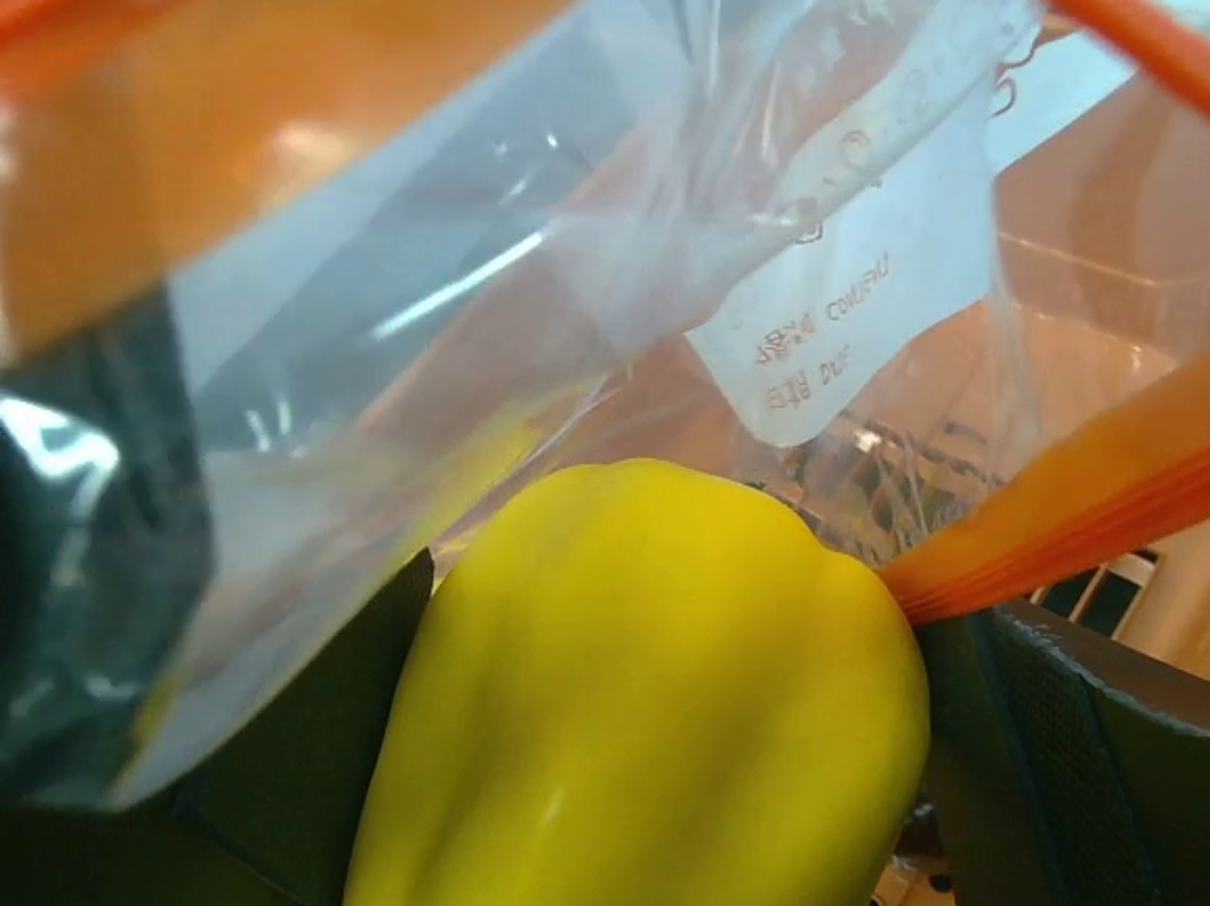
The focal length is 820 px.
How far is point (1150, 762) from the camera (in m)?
0.071
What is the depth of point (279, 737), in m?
0.093
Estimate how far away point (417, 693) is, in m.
0.111
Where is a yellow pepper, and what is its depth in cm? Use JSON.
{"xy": [650, 766], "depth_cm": 9.2}
